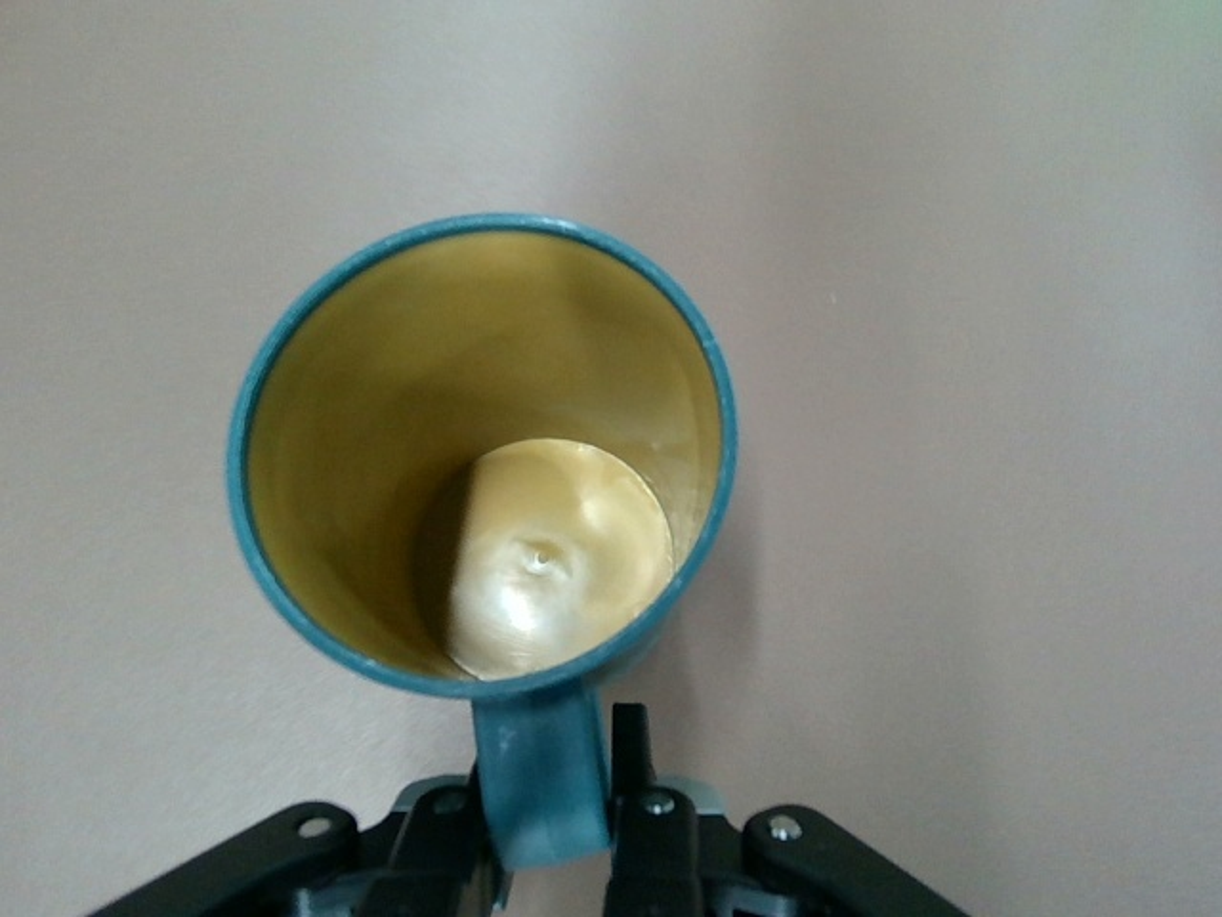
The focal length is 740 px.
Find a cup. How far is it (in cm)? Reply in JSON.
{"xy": [482, 434], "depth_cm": 19.8}
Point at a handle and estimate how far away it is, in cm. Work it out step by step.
Pixel: (541, 746)
Opposite edges: (482, 785), (609, 768)
Size in pixels = √((609 − 482)² + (785 − 768)²) = 128 px
Actual size ≈ 2.2 cm
Depth = focal length × actual size ÷ size in pixels = 740 × 2.2 ÷ 128 = 12.7 cm
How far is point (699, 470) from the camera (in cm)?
15.7
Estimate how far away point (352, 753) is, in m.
0.196
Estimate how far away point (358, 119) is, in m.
0.289
